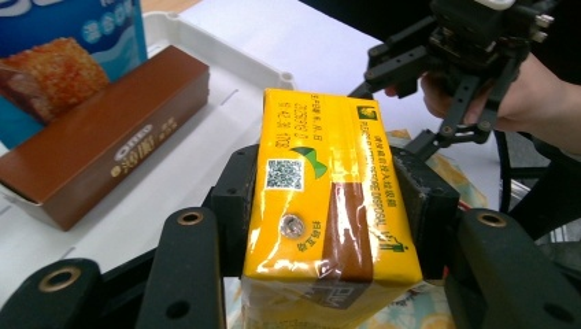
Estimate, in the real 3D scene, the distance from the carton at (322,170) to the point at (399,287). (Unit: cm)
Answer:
4 cm
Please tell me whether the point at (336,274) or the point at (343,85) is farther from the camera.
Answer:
the point at (343,85)
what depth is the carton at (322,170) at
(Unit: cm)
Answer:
9 cm
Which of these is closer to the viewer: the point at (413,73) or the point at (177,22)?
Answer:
the point at (413,73)
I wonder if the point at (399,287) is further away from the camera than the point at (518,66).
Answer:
nope
